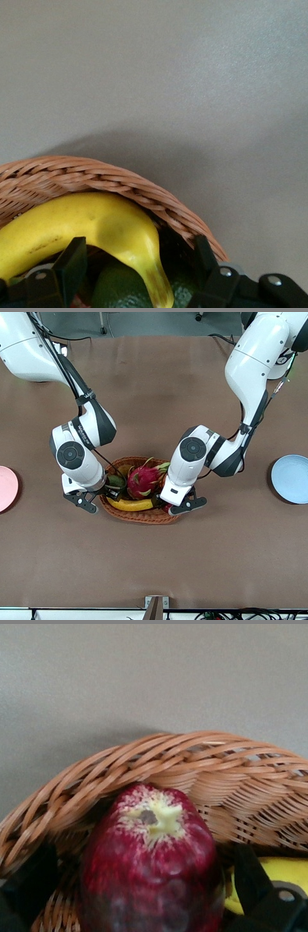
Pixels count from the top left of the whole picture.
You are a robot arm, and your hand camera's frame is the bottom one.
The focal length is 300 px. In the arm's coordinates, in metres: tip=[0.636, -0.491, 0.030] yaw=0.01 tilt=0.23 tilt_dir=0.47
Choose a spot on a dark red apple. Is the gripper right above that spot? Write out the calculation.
Dark red apple: pixel (147, 859)
Spot straight below the gripper: (145, 862)
Error right in the picture ≈ -0.007 m
Error up in the picture ≈ 0.021 m
Picture right, in the arm's axes = (cos(yaw), sin(yaw)) = (cos(0.01), sin(0.01)) = (1.000, 0.010)
Picture up, in the arm's axes = (-sin(yaw), cos(yaw)) = (-0.010, 1.000)
Move = error right · picture right + error up · picture up = -0.007 · (1.000, 0.010) + 0.021 · (-0.010, 1.000) = (-0.007, 0.021) m
New position = tip + move = (0.636, -0.491) + (-0.007, 0.021) = (0.629, -0.470) m
Distance to move = √((-0.007)² + 0.021²) = 0.022 m
Lined up (within 0.02 m)? 0.022 ≥ 0.02, so no
